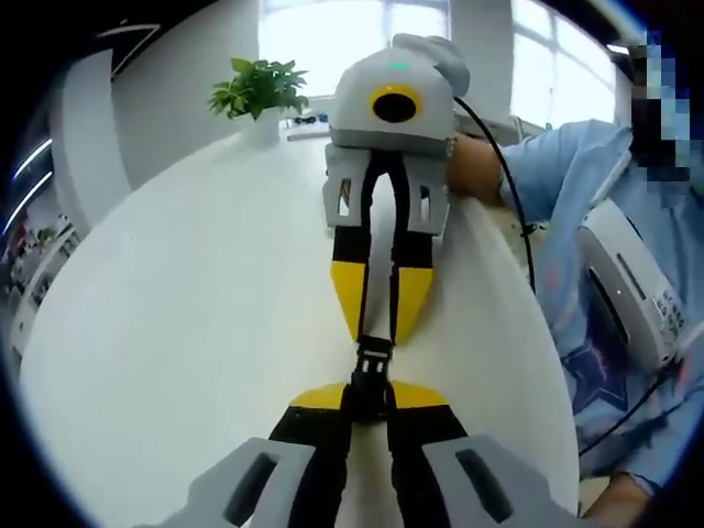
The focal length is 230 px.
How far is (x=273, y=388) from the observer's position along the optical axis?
4.70 inches

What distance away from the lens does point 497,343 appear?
0.138 meters

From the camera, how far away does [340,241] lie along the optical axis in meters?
0.127

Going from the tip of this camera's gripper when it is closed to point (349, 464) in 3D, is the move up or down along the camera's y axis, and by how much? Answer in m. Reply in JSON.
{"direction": "down", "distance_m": 0.044}

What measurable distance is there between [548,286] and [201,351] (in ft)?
1.069

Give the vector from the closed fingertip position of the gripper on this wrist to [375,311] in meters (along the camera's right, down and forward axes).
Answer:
(0.012, -0.026, 0.036)

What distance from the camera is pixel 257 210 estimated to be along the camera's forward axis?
0.275m

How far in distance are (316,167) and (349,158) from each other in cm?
29.6

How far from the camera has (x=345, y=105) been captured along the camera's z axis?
97 millimetres

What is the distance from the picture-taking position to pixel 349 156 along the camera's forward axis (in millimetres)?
129

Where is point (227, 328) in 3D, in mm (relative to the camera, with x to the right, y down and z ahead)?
(-100, 38, 148)

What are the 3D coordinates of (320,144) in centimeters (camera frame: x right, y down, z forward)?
(-11.1, -35.0, 54.0)

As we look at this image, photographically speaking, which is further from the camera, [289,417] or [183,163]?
[183,163]

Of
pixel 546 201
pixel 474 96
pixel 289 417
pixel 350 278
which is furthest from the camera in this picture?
pixel 474 96

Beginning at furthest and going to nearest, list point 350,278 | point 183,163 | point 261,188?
1. point 183,163
2. point 261,188
3. point 350,278

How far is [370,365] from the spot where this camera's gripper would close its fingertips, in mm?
7

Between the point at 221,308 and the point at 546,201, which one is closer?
the point at 221,308

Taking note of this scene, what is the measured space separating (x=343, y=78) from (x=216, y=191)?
0.367 meters

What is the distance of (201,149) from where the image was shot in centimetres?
89.5

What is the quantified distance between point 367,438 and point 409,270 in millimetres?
96

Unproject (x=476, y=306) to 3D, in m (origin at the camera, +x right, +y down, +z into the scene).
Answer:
(0.087, 0.022, 0.161)

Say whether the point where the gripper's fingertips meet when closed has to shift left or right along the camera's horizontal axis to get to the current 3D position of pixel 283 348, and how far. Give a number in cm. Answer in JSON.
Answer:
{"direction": "left", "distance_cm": 4.9}

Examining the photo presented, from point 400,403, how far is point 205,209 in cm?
37.3

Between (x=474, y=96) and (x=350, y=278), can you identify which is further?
(x=474, y=96)

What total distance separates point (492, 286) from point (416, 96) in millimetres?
155

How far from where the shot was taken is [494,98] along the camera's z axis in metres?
1.386

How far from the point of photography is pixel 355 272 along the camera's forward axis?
12.6cm
